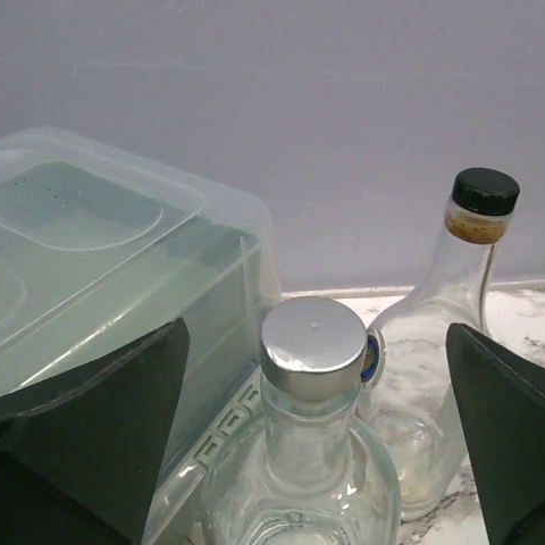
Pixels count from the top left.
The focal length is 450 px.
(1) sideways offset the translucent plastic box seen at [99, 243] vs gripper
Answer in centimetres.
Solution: 10.5 centimetres left.
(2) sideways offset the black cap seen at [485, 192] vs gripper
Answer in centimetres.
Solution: 7.0 centimetres right.
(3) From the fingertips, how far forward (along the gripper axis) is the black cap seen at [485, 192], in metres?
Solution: About 0.067 metres.
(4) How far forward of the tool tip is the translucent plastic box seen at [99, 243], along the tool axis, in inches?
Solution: About 2.6 inches.
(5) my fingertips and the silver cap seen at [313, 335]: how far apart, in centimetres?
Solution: About 1.4 centimetres.
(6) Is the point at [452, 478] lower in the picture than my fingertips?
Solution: Yes.
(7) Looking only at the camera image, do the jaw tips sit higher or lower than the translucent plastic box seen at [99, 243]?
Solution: Lower.
